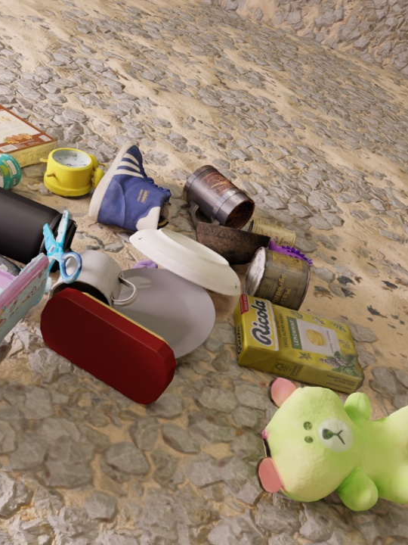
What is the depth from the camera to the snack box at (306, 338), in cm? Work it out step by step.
Opposite edges: (234, 332), (362, 368)
True span across the view ≈ 18.7 cm
Apparent span = sqrt((362 - 234)^2 + (368 - 332)^2) = 133 px
Focal length ≈ 690 px
Distance from the camera = focal length * true span / apparent span = 690 * 18.7 / 133 = 97.0 cm
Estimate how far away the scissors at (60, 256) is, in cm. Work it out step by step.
Opposite edges: (64, 210), (67, 283)
True span across the view ≈ 9.1 cm
Apparent span = sqrt((67 - 64)^2 + (283 - 210)^2) = 73 px
Distance from the camera = focal length * true span / apparent span = 690 * 9.1 / 73 = 86.0 cm
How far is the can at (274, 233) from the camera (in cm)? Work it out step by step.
Opposite edges: (247, 224), (295, 241)
True span across the view ≈ 9.0 cm
Apparent span = sqrt((295 - 247)^2 + (241 - 224)^2) = 51 px
Distance from the camera = focal length * true span / apparent span = 690 * 9.0 / 51 = 121.8 cm
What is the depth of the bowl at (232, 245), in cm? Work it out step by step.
Opposite edges: (195, 229), (268, 245)
True span across the view ≈ 12.0 cm
Apparent span = sqrt((268 - 195)^2 + (245 - 229)^2) = 75 px
Distance from the camera = focal length * true span / apparent span = 690 * 12.0 / 75 = 110.4 cm
